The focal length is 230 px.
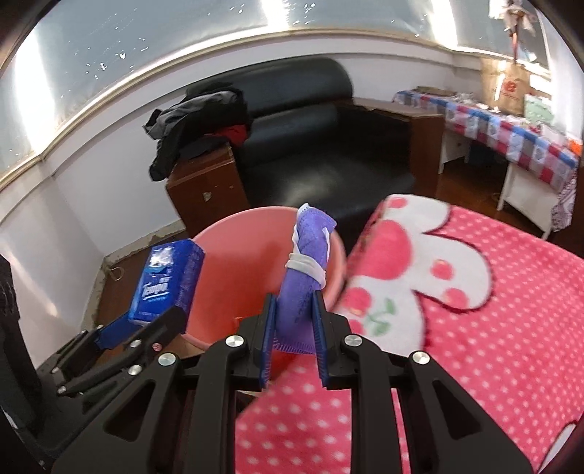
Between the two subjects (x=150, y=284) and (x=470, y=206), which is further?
(x=470, y=206)

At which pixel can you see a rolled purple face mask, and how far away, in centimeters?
[307,263], 12.6 centimeters

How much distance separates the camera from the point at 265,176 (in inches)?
32.72

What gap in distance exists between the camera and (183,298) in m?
0.146

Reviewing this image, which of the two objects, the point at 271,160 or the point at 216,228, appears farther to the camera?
the point at 271,160

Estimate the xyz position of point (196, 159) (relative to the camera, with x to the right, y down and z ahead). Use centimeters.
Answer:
(-27.0, -22.7, 56.0)

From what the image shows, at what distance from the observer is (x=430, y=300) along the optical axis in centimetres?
20.2

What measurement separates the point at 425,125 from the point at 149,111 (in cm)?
123.4

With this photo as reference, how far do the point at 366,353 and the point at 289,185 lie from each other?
0.714 metres

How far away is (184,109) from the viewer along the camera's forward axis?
558 mm

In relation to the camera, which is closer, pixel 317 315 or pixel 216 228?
pixel 317 315

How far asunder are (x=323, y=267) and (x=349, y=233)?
562 millimetres

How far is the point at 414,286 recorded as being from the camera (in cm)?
22.0

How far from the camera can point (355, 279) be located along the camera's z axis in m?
0.235

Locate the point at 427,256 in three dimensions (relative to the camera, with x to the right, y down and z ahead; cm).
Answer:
(16.5, 2.0, 24.0)

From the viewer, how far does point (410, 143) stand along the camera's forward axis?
0.600 m

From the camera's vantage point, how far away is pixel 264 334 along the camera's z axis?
3.37 inches
